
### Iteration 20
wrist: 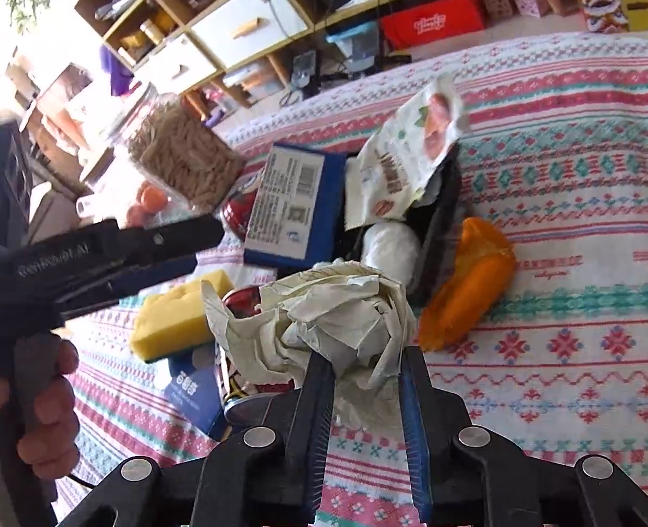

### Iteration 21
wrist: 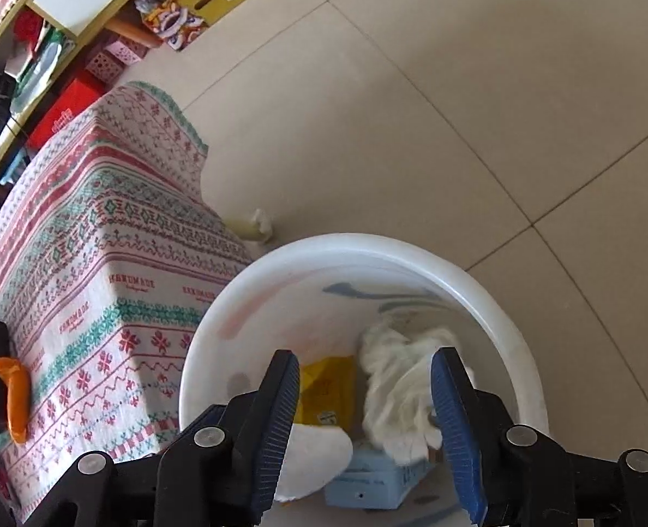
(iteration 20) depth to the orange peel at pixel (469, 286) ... 18.8 centimeters
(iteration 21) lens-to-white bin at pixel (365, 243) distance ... 18.0 centimeters
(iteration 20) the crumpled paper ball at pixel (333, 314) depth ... 11.3 centimeters
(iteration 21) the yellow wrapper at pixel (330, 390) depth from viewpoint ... 28.0 centimeters
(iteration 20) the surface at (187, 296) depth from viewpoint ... 29.0 centimeters
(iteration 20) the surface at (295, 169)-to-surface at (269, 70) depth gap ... 79.9 centimeters
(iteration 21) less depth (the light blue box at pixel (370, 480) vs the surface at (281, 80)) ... The light blue box at pixel (370, 480)
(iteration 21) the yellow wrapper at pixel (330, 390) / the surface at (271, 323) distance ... 7.8 centimeters
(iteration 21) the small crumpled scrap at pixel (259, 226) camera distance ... 53.1 centimeters
